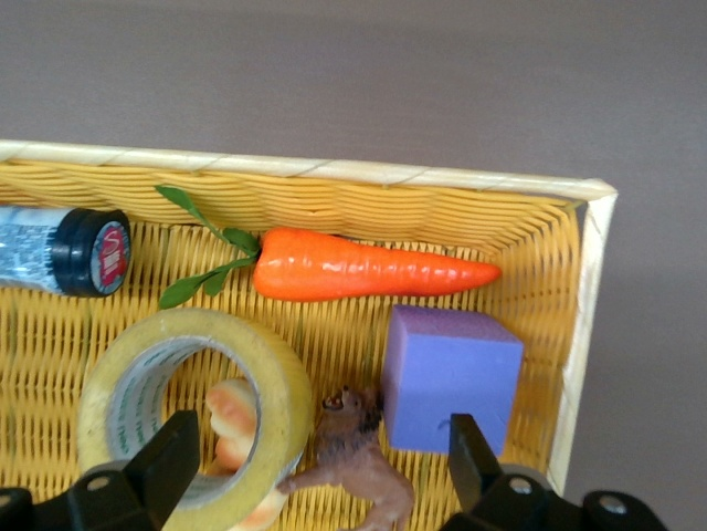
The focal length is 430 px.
The z-distance from the camera to the carrot @ (365, 267) is 23.7 cm.
Seen from the camera, pixel (565, 237) lies at a depth of 22.2 cm.
The additional distance from the camera to the toy lion @ (360, 454), beyond the small black cylinder @ (78, 252), is 3.7 cm.
Relative to the camera, the tape @ (275, 382) sits at a depth of 21.0 cm.
The estimated distance from pixel (632, 155) to the purple block @ (454, 370) is 18.1 cm.
From the toy lion @ (360, 454) to the tape @ (275, 382) it is 8.0 cm.
In this image, the depth of the purple block @ (454, 370) is roughly 21.4 cm.
